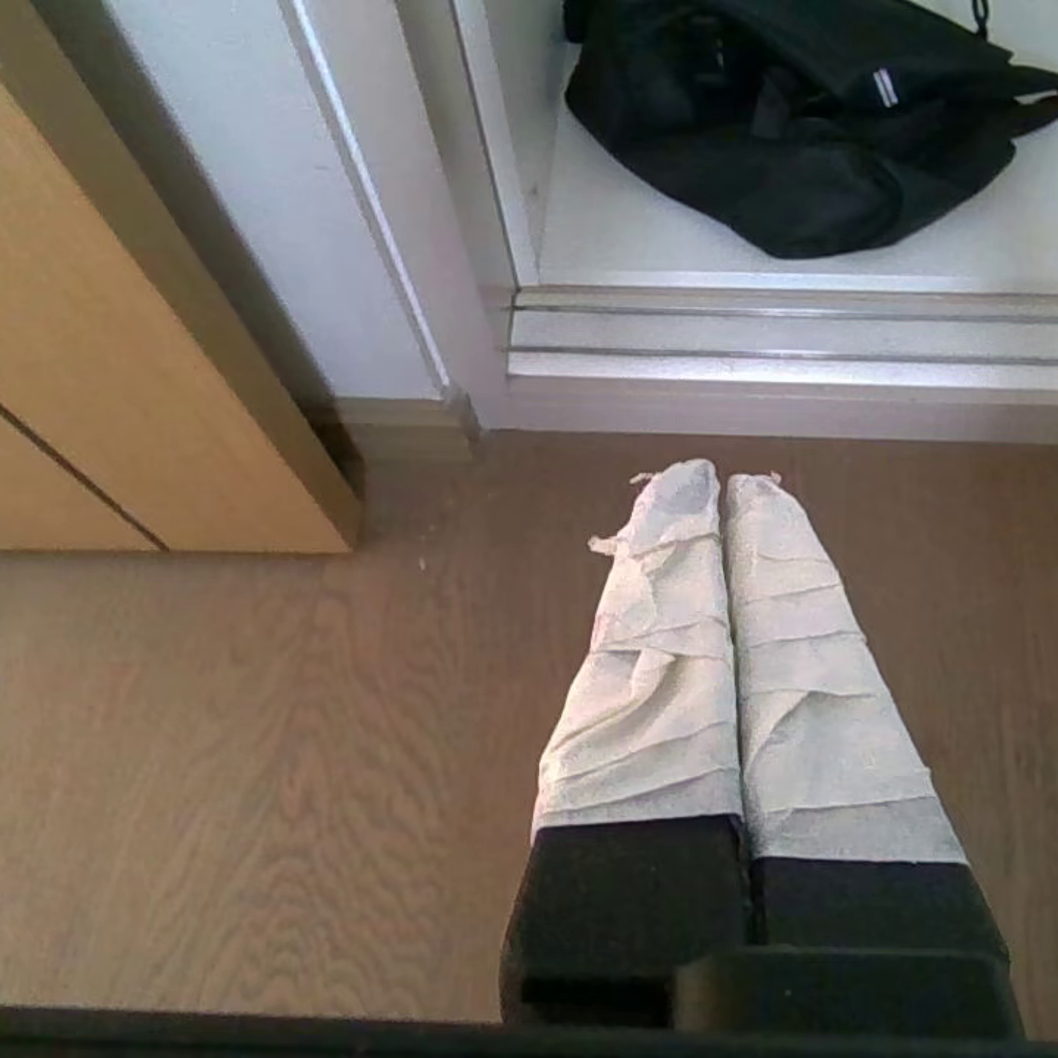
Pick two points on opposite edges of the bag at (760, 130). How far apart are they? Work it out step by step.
Actual span: about 39.2 cm
Edges: (585, 130), (1041, 130)
Span in the image = 1041 - 585 = 456 px
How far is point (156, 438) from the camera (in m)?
0.60
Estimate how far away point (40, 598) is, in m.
0.80
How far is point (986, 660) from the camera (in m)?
0.73
